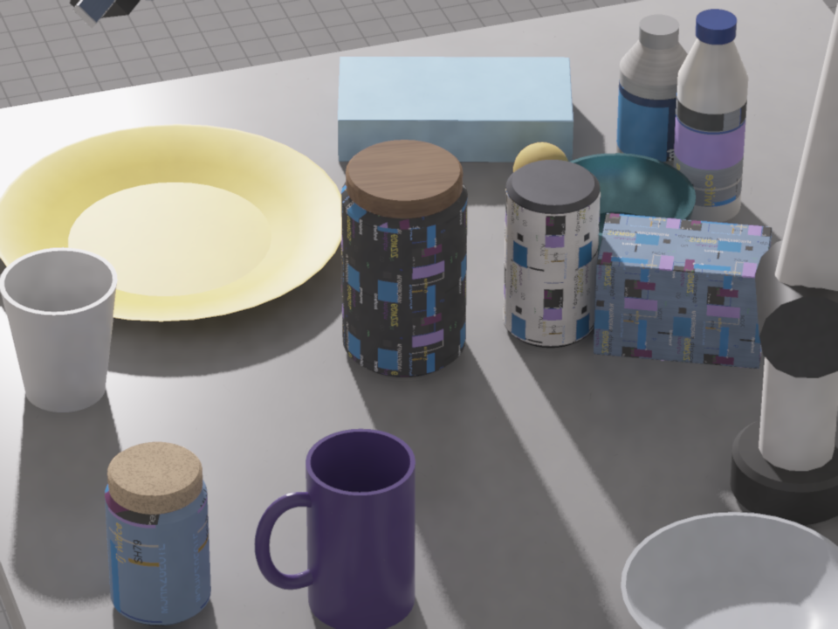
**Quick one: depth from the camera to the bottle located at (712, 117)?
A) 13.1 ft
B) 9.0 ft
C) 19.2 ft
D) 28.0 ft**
B

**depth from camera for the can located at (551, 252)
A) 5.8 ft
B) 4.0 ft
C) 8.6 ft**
C

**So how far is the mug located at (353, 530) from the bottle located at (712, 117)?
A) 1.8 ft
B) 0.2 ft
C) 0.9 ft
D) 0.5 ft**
A

